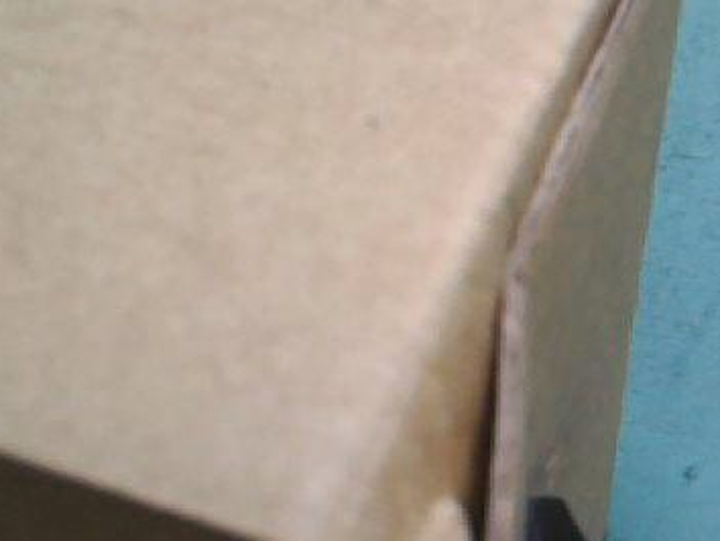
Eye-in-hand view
How far is the spot at (700, 389) from where the picture was taken?
Options: 417 mm | 261 mm

261 mm

How far does the spot at (700, 275) lie from the point of view of this shot?
Options: 534 mm | 276 mm

276 mm

how far away is the spot at (682, 194) from the camera in this shot
Options: 133 mm | 28 mm | 289 mm | 62 mm

289 mm

Any idea how far the spot at (700, 389) is from the spot at (682, 194)?
Options: 132 mm | 61 mm

61 mm

